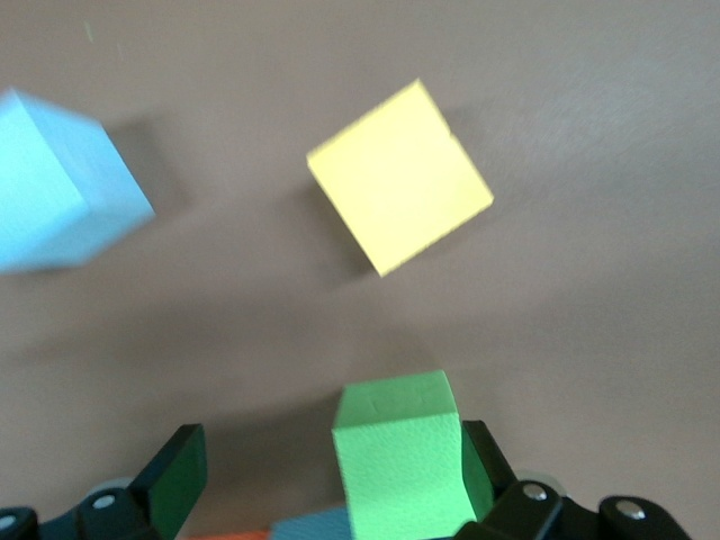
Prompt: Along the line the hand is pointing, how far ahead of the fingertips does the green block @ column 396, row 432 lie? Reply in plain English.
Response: Around 3.4cm to go.

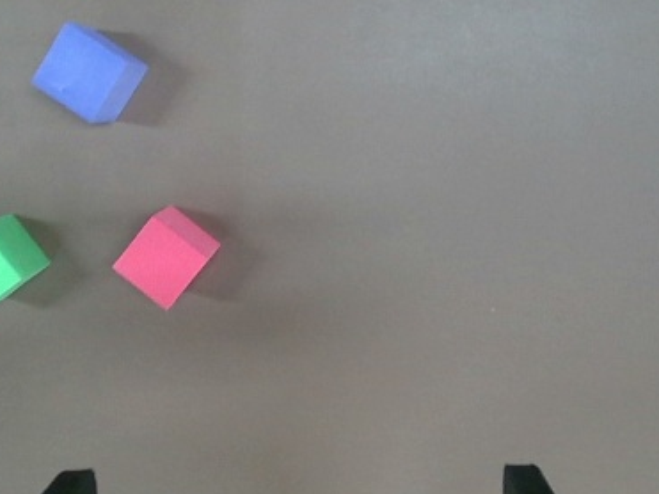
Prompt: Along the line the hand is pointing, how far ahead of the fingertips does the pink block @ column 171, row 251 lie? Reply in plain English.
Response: Around 42.6cm to go.

